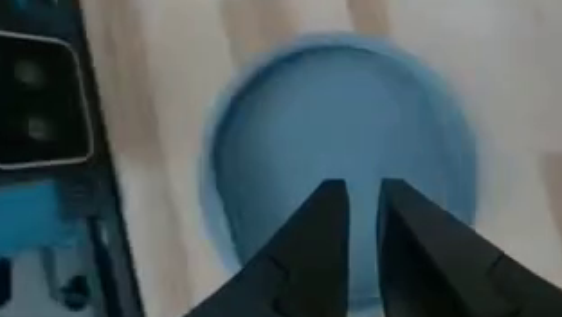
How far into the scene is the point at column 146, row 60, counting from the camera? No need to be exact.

22 cm

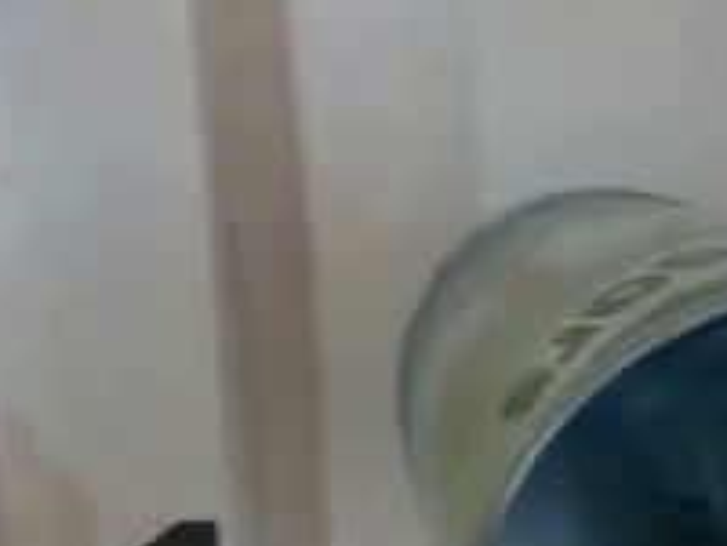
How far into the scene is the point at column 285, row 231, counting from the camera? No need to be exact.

20 cm

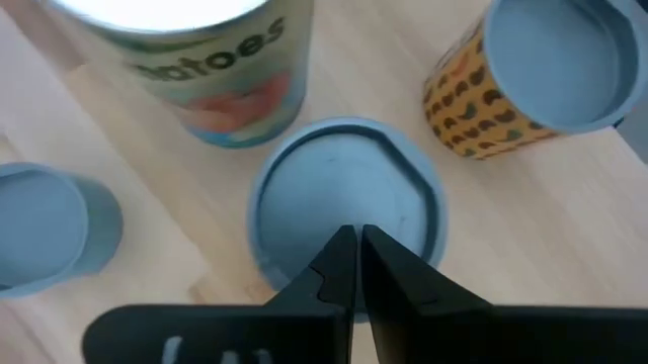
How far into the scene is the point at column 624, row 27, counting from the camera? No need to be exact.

12 cm

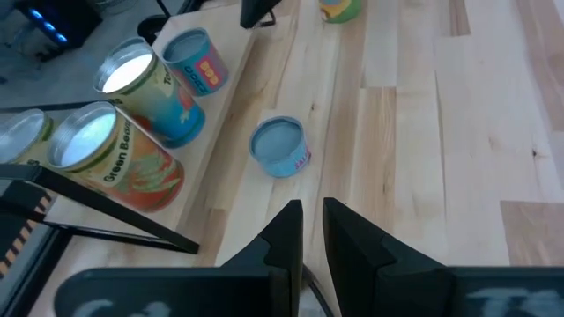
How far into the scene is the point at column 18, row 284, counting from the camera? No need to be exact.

34 cm

